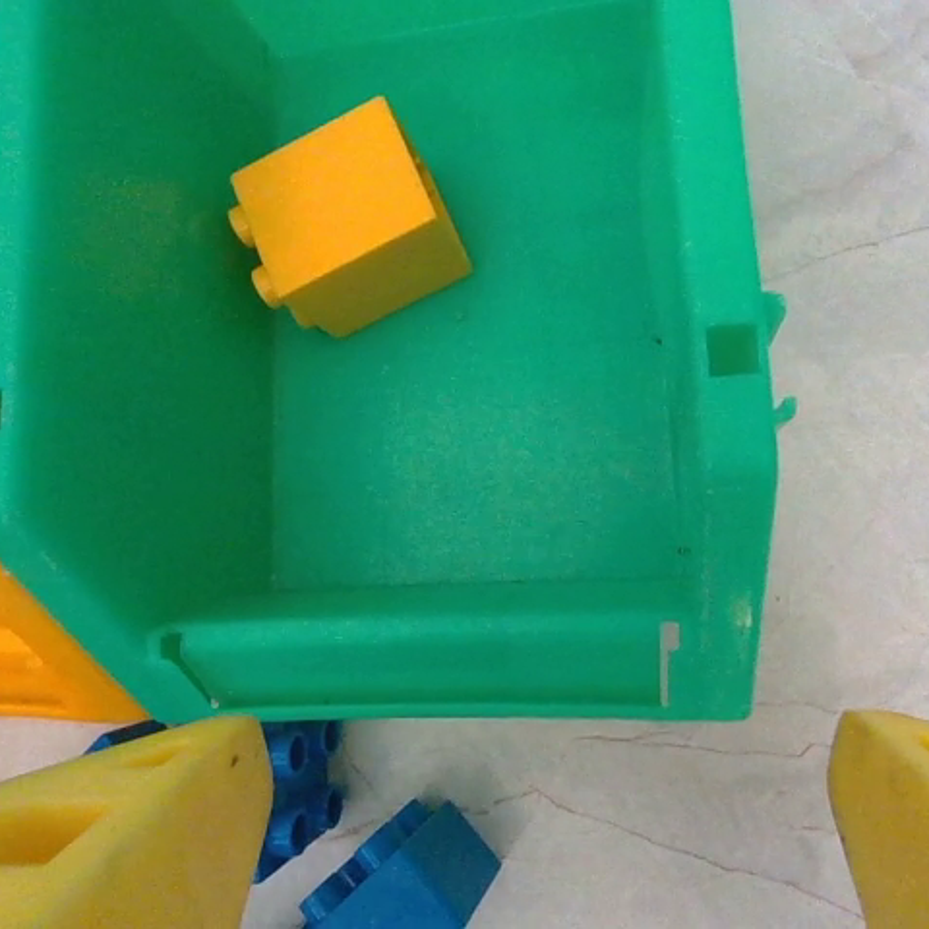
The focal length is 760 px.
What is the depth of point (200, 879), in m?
0.08
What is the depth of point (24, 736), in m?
0.20
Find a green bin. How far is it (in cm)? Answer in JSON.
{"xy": [506, 639], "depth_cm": 13.4}
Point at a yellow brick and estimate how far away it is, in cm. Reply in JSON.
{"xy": [351, 213], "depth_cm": 16.0}
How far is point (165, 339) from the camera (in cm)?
15.0
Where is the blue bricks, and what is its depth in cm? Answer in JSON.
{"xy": [397, 873], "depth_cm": 14.5}
